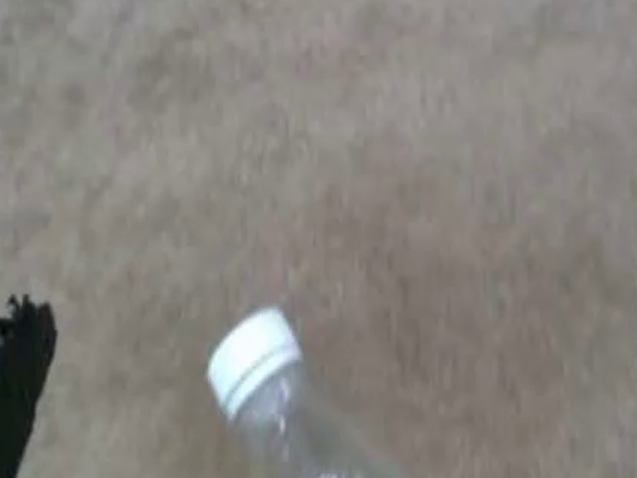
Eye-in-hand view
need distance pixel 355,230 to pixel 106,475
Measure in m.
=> 0.123
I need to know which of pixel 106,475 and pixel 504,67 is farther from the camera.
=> pixel 504,67
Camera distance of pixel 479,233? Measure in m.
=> 0.303
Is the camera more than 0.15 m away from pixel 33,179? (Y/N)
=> Y
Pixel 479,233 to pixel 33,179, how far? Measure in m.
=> 0.187
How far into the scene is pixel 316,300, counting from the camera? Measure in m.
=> 0.293
